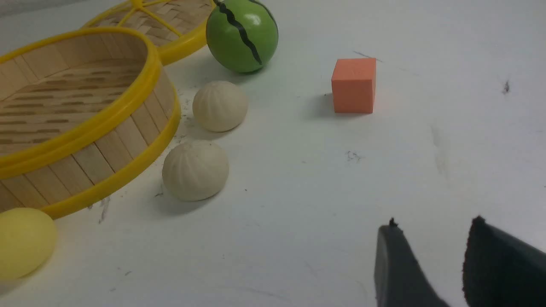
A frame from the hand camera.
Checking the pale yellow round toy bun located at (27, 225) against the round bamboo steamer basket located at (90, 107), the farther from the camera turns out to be the round bamboo steamer basket.
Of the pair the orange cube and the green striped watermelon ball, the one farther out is the green striped watermelon ball.
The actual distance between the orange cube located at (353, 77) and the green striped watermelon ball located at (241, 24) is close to 13.0 centimetres.
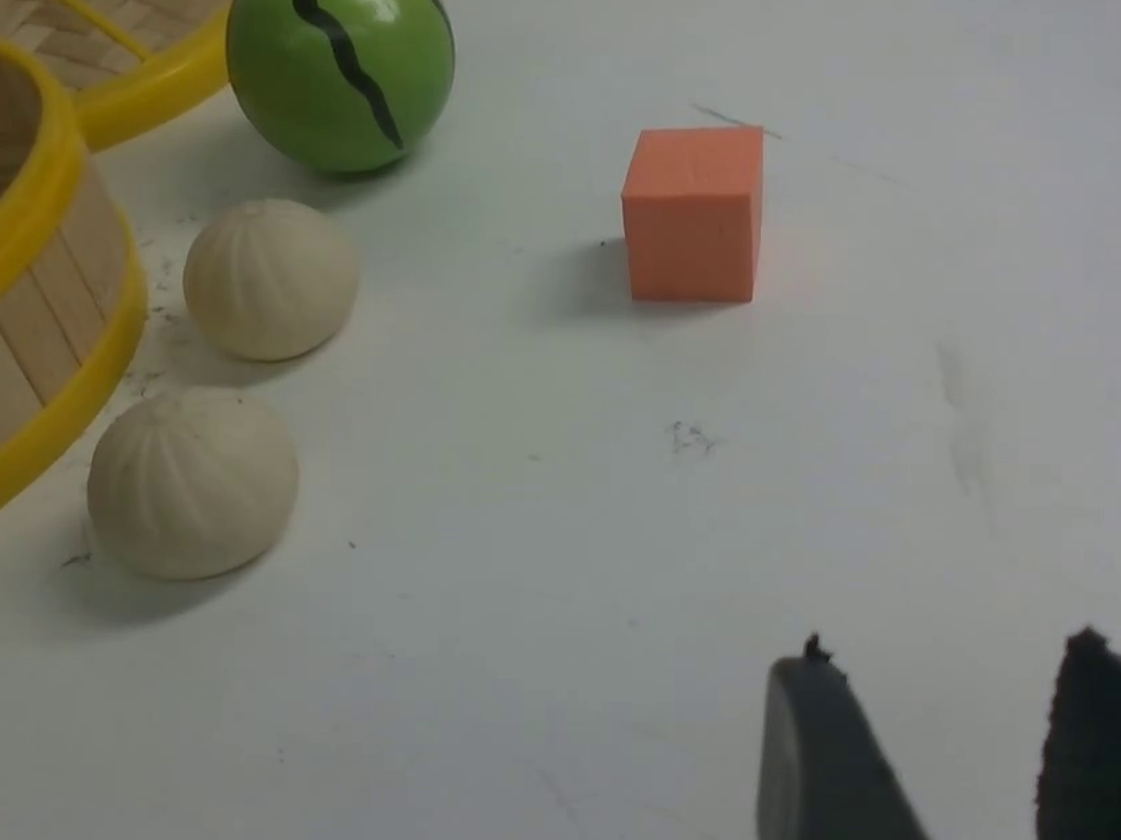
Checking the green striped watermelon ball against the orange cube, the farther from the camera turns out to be the green striped watermelon ball.
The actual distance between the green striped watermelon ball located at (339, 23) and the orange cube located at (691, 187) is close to 12.9 centimetres.
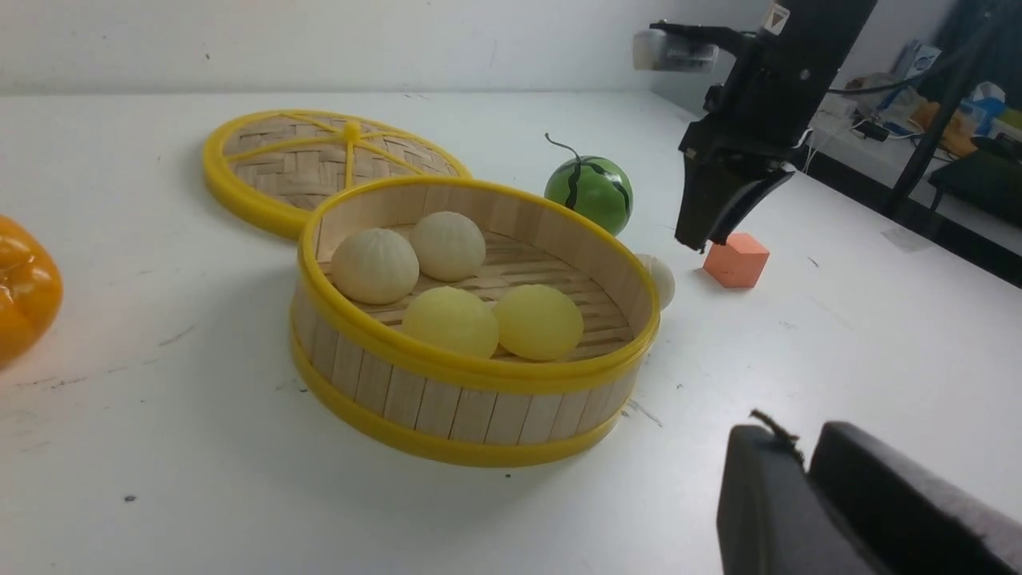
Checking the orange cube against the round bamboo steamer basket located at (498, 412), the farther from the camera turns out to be the orange cube.
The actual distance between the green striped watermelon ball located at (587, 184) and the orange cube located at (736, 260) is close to 14.6 centimetres.
